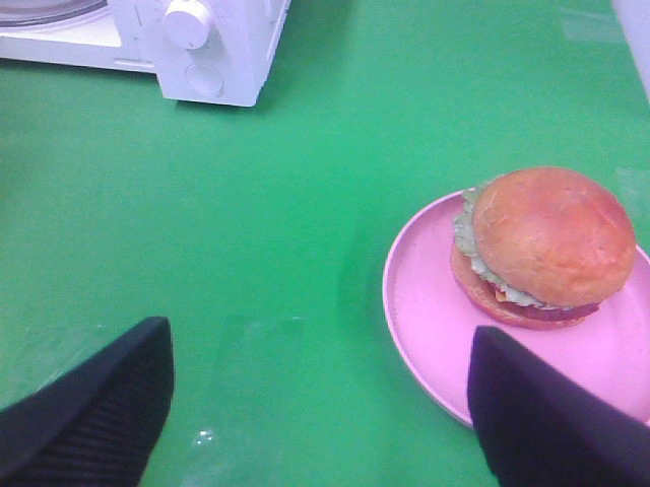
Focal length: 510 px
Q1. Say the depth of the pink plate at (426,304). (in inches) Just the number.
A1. 15.0

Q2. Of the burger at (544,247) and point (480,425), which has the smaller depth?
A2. point (480,425)

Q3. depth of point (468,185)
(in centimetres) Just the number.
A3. 45.2

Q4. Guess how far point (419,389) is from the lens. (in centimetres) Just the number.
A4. 34.8

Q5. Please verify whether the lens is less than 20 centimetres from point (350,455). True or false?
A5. False

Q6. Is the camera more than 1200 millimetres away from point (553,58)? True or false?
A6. False

